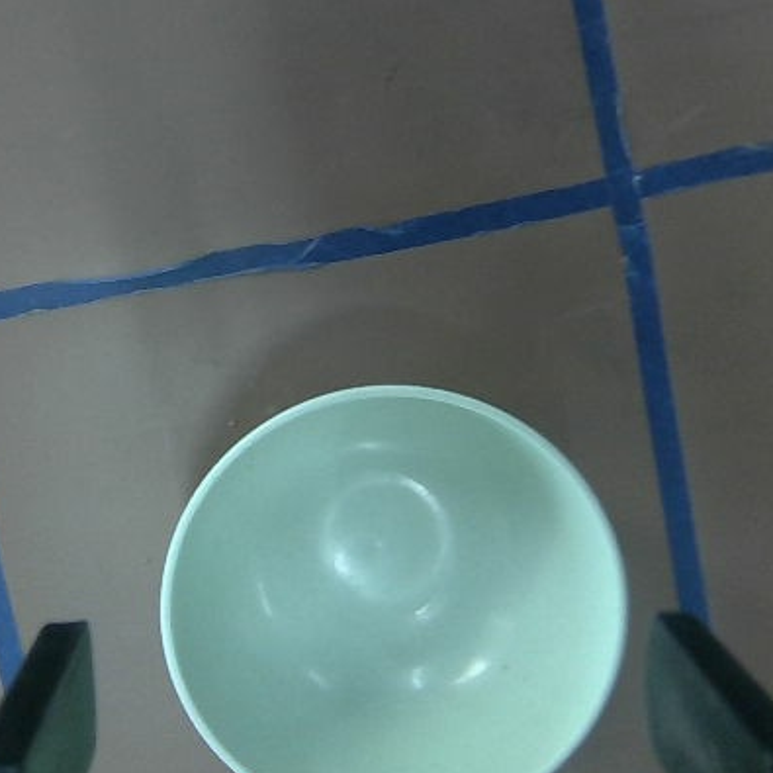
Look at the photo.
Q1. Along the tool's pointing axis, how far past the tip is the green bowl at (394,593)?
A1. 14.6 cm.

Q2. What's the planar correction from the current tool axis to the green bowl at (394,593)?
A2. Right: 2.1 cm; down: 5.6 cm.

